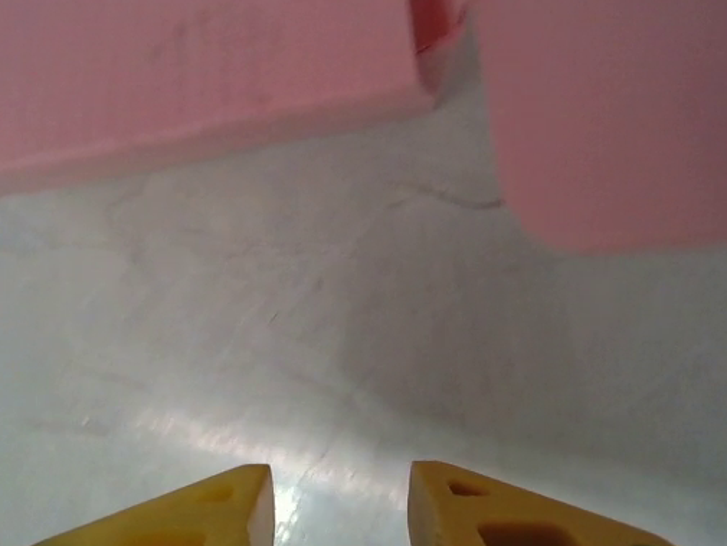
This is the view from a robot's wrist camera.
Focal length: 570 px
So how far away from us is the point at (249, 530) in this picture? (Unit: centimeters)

7.2 centimeters.

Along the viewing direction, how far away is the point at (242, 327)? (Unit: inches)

5.3 inches.

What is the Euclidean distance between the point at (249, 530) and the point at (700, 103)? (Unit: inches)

4.4 inches.

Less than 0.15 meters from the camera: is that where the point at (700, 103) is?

Yes.

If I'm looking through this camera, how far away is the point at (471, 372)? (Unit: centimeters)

12.5 centimeters.

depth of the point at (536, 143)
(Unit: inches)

4.7 inches.

